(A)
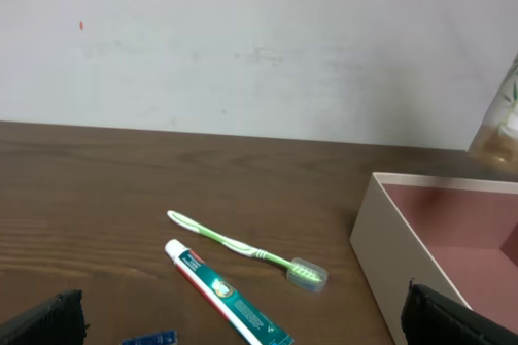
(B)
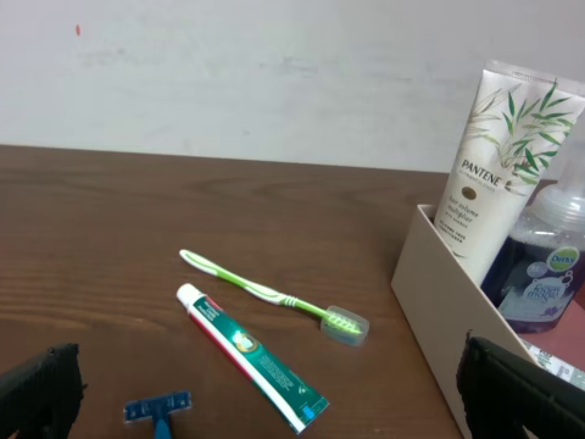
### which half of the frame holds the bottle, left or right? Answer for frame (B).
Right.

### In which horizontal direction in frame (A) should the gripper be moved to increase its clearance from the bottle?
Left.

